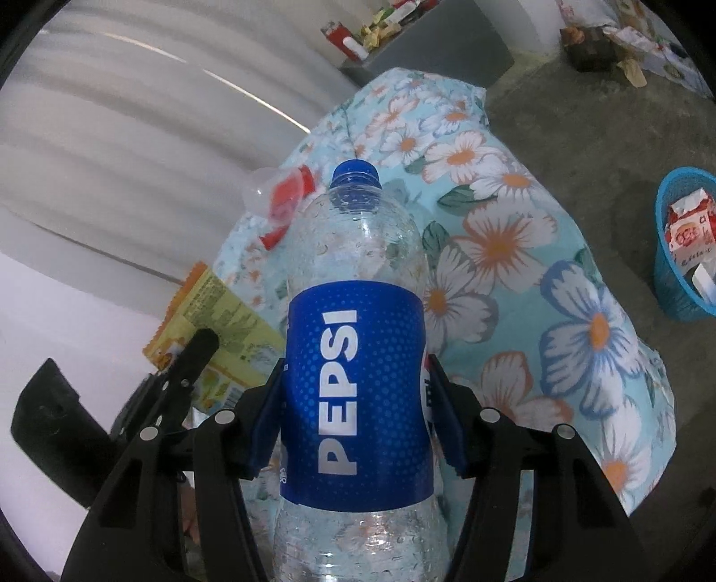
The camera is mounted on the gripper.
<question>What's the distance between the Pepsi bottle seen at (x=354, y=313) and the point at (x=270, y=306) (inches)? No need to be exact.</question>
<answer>approximately 9 in</answer>
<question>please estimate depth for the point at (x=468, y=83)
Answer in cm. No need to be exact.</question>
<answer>approximately 73 cm</answer>
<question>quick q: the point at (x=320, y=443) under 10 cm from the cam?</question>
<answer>yes</answer>
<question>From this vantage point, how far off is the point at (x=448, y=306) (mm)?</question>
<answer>approximately 154 mm</answer>
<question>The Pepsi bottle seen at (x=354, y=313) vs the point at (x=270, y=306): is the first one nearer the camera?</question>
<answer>yes</answer>
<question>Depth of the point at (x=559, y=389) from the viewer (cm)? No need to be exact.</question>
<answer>approximately 10 cm</answer>
